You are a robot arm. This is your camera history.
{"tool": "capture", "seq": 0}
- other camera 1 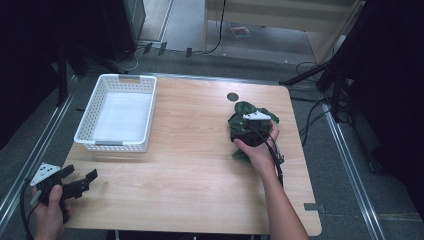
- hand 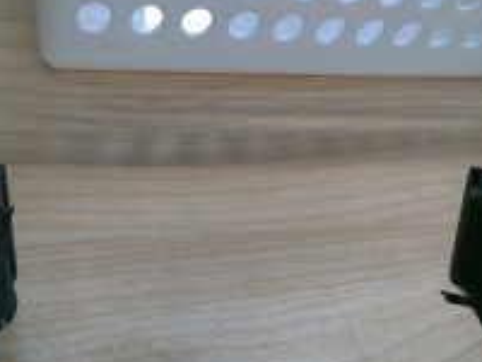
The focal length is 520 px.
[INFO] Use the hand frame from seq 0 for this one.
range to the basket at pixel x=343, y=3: 173 mm
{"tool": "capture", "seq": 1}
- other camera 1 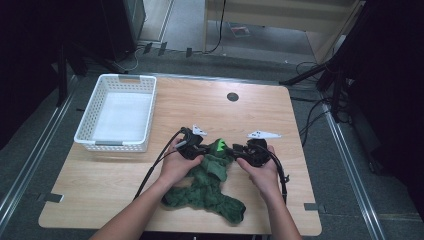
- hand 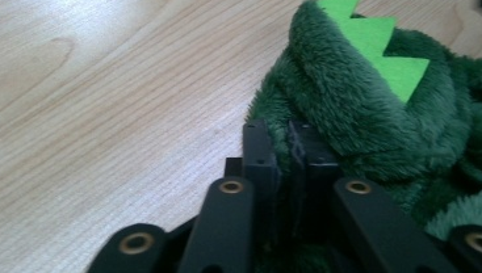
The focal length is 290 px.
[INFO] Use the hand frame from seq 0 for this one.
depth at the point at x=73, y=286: 127 mm
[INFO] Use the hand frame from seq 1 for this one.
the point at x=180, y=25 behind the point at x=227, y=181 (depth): 61 mm
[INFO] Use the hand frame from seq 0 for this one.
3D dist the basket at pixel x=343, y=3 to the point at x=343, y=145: 47 mm
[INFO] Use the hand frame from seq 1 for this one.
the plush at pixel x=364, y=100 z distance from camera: 78 mm
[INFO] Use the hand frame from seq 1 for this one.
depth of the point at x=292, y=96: 95 mm
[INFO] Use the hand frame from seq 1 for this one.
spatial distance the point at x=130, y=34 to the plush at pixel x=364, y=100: 104 mm
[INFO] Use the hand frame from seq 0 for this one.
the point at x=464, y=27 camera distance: 196 mm
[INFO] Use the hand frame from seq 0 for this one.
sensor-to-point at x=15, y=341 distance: 115 mm
